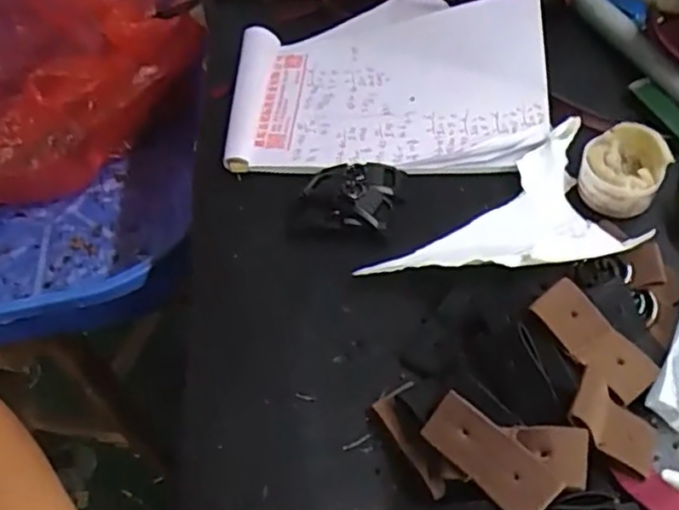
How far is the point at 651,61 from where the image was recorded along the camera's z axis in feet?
1.512

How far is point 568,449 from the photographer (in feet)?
0.906

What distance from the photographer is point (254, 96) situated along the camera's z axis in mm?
498

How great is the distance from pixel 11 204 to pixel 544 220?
72.0 cm

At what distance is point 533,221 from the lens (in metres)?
0.410

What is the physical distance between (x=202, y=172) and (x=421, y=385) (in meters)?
0.241

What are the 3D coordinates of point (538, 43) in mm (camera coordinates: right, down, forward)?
(130, -138, 446)

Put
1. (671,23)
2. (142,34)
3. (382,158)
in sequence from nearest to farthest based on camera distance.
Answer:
(382,158), (671,23), (142,34)

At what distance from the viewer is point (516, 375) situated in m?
0.306

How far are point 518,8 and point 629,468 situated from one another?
306 mm

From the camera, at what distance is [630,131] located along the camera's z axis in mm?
396

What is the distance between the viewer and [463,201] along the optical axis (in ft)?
1.419

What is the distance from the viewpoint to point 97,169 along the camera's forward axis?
0.908 meters

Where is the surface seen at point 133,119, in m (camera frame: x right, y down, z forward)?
(-0.253, -0.166, 0.845)

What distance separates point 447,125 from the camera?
0.461 m

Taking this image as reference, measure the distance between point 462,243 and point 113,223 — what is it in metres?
0.554

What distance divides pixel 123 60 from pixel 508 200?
56.0 centimetres

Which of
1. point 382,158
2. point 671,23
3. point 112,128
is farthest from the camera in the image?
point 112,128

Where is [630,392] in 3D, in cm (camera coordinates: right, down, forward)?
(13.5, 6.4, 31.1)

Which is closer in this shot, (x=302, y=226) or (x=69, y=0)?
(x=302, y=226)

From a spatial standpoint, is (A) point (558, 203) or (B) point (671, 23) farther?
(B) point (671, 23)

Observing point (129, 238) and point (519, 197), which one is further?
point (129, 238)

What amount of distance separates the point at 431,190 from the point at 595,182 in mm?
101
